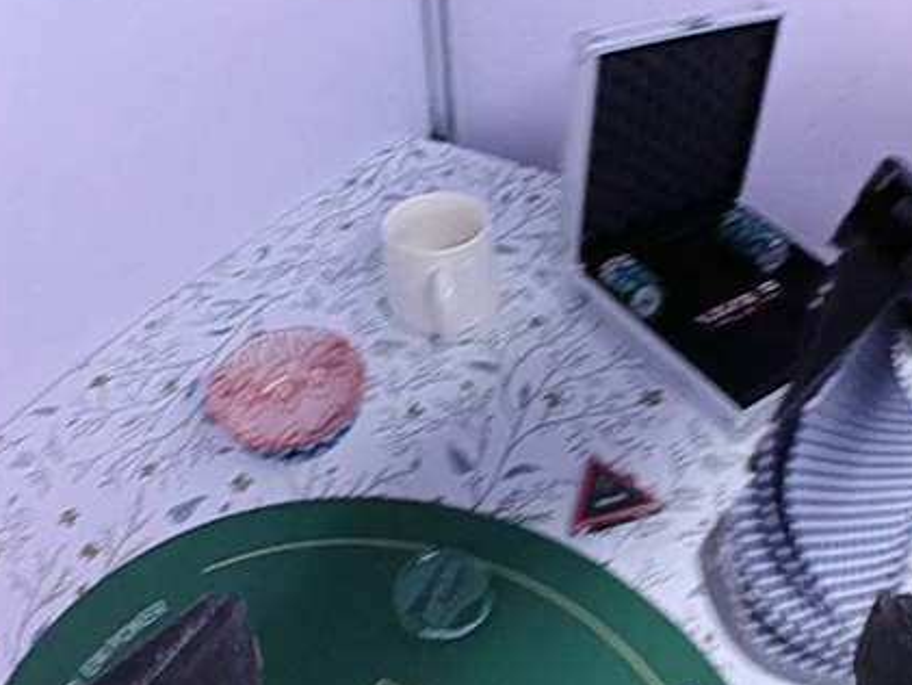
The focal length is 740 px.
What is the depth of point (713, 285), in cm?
64.6
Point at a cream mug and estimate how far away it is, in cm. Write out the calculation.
Position in the image: (443, 252)
Edge pixels: (386, 273), (491, 260)
Apparent size = √((491 − 386)² + (273 − 260)²) = 106 px
Actual size ≈ 8.7 cm
Depth = focal length × actual size ÷ apparent size = 740 × 8.7 ÷ 106 = 60.7 cm
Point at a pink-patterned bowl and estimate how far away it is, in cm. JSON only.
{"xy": [289, 389], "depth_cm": 53.7}
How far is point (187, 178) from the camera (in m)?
0.633
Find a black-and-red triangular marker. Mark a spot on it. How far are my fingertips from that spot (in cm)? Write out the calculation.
Where the fingertips would meet: at (557, 644), depth ≈ 9.4 cm
Black-and-red triangular marker: at (611, 497), depth ≈ 48.1 cm
Forward = object depth − fingertip depth = 48.1 − 9.4 = 38.7 cm
Right of the fingertips ≈ 3.8 cm
Down from the fingertips ≈ 10.1 cm
Straight-line distance = √(forward² + right² + down²) = √(38.7² + 3.8² + 10.1²) = 40.2 cm
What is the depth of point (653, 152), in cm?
62.2
